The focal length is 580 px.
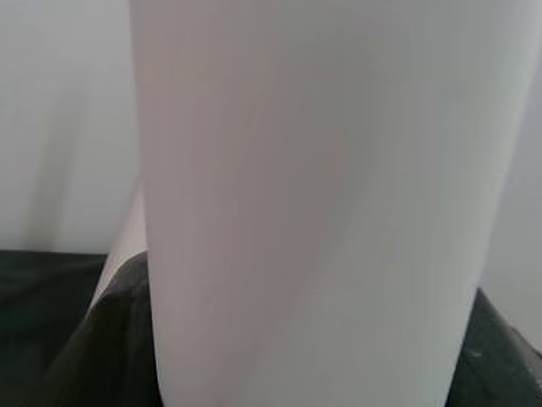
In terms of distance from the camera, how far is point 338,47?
5.5cm

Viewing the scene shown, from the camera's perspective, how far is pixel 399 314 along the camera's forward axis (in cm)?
5.4

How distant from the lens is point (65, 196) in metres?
0.435

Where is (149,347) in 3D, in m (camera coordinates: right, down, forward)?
(-0.014, 0.017, 0.064)

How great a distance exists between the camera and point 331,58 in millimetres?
55

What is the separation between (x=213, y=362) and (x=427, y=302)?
0.022 m

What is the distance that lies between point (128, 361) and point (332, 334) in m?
0.024

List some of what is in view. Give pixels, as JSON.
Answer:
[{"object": "leg", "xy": [317, 226]}]

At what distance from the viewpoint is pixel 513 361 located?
0.063 meters

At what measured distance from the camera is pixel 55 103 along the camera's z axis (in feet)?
1.324

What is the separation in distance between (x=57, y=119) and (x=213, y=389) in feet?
1.285

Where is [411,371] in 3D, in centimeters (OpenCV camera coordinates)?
(1.4, 1.7, 5.6)

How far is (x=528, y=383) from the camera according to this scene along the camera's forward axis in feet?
0.197

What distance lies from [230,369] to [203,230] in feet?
0.046

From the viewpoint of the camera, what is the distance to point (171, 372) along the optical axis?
0.059 m
